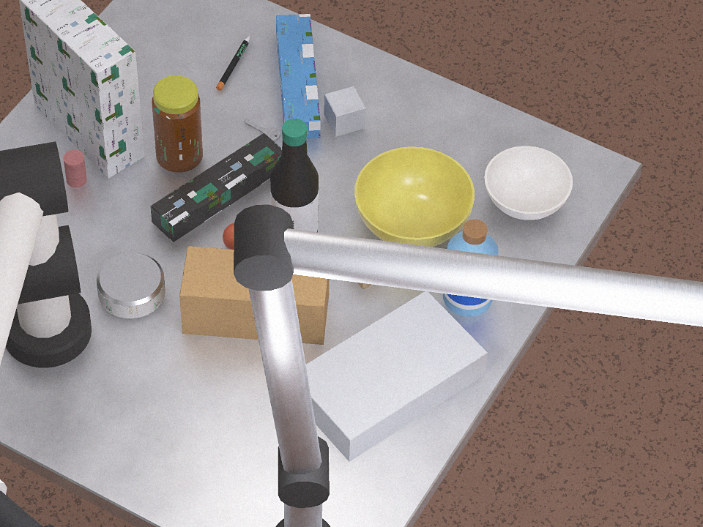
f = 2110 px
Operator: From where this photo was taken, how far away is the box at (x=216, y=188)?
Robot: 2.74 m
Operator: Of the point at (x=493, y=516) and the block at (x=345, y=111), which is a longer way from the camera?
Robot: the point at (x=493, y=516)
Operator: How far does the camera sit from the cylinder at (x=75, y=168)?
Robot: 2.75 m
